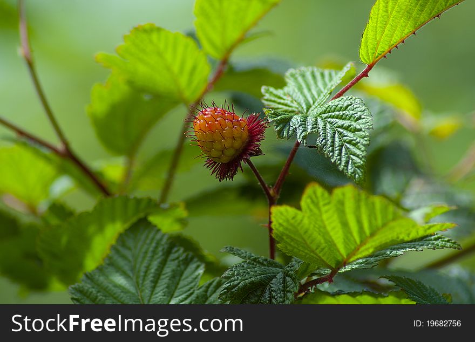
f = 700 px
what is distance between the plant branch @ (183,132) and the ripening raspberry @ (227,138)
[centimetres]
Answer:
7.7
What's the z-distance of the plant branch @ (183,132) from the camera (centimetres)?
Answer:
25.2
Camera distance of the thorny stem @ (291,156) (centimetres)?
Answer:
18.5
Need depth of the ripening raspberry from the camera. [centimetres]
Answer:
17.8
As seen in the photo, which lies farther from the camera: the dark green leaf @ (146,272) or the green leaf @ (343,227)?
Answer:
dark green leaf
